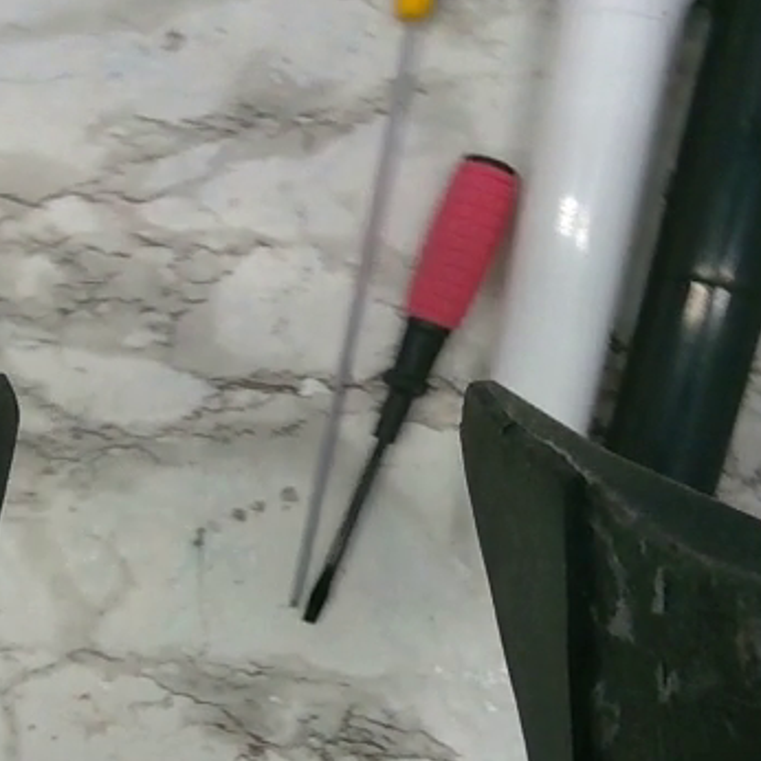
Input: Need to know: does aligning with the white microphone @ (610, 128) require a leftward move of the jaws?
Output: No.
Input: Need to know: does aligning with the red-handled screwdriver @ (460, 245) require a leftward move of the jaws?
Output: No.
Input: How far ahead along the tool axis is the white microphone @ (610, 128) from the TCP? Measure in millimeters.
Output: Approx. 116 mm.
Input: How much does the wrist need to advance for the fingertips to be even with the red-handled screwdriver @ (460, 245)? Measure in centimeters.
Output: Approx. 10.4 cm.
